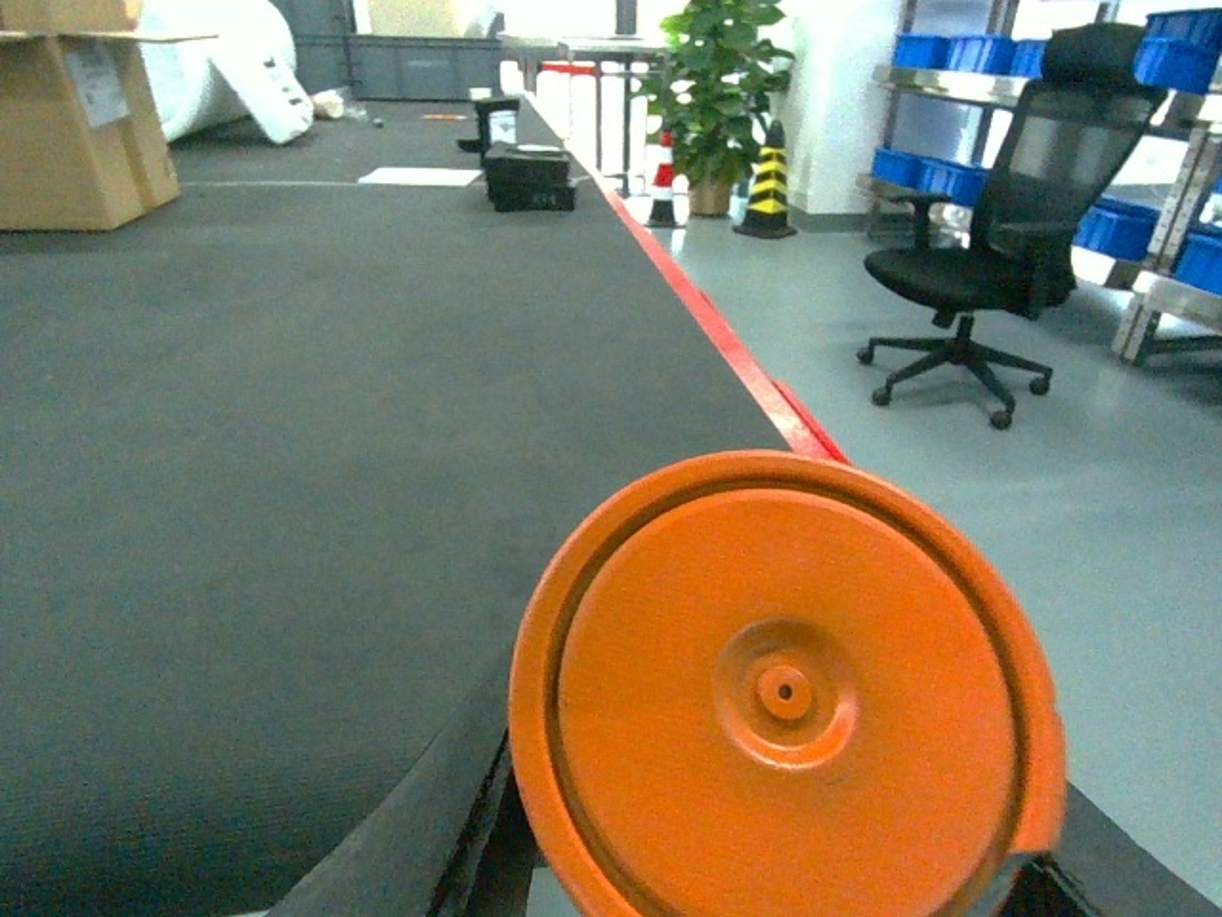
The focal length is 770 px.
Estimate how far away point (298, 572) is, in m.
0.456
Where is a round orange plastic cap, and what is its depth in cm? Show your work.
Position in the image: (783, 711)
Edge pixels: (510, 683), (1051, 683)
Span in pixels = 1051 - 510 = 541 px
Actual span ≈ 4.6 cm
Depth = focal length * actual span / span in pixels = 770 * 4.6 / 541 = 6.5 cm
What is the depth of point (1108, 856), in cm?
6.4
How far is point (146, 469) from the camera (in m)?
0.552
